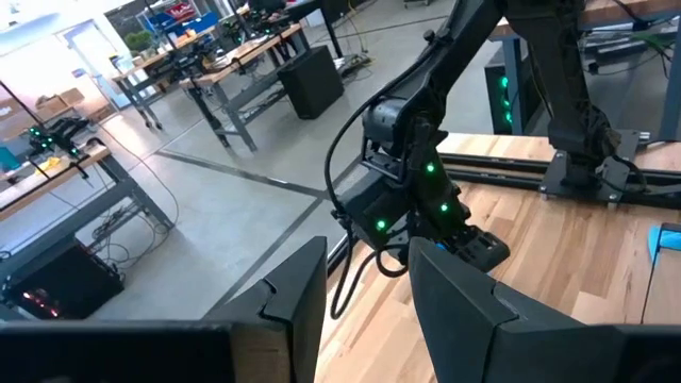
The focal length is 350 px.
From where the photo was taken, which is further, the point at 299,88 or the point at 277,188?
the point at 299,88

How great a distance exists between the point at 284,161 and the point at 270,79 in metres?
0.952

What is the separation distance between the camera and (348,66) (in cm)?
403.4

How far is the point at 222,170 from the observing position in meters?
3.338

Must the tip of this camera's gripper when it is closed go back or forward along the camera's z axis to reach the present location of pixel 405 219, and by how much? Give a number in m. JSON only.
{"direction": "forward", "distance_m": 0.294}

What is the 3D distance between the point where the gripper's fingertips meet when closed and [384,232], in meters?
0.284

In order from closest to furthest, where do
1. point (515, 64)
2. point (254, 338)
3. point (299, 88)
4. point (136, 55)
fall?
point (254, 338), point (515, 64), point (299, 88), point (136, 55)

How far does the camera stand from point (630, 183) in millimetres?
593

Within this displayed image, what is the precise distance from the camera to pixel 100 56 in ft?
16.453

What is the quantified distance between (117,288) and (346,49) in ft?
12.753

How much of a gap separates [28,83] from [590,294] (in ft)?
21.138

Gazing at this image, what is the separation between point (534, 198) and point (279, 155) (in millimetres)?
2655

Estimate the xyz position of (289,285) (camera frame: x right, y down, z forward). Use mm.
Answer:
(-11, 19, 72)

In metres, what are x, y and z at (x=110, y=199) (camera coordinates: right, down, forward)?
(-1.753, 0.040, 2.573)

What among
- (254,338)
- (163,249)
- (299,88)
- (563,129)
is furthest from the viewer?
(299,88)

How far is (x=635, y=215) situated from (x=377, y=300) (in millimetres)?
459

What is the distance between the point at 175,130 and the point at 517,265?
5029 mm

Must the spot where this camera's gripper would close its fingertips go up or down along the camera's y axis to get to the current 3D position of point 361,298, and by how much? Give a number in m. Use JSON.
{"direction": "down", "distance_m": 0.177}

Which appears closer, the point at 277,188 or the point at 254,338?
the point at 254,338

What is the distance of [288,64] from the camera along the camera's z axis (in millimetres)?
3284

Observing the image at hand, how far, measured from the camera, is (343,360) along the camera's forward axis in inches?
22.32

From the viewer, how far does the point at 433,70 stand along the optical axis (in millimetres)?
352

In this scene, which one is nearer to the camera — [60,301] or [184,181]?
[60,301]

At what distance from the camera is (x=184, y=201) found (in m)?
3.116

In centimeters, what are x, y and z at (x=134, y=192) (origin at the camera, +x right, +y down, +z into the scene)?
(-164.8, -1.7, 270.9)

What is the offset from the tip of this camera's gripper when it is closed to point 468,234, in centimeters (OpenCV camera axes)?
(14.3, 3.0, 30.9)

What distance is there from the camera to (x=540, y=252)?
1.911ft
